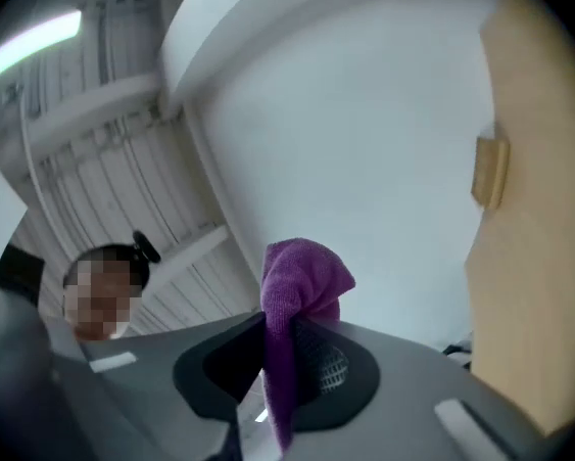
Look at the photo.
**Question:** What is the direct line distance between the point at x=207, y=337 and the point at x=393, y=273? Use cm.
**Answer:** 98.1 centimeters

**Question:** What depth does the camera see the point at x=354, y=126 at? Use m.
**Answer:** 0.537 meters

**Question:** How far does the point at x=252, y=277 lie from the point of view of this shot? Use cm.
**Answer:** 202.3 centimeters

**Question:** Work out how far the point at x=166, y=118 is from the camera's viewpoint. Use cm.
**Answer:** 99.7 centimeters

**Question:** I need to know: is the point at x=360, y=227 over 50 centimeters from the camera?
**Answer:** Yes

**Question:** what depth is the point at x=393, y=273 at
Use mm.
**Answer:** 773 millimeters

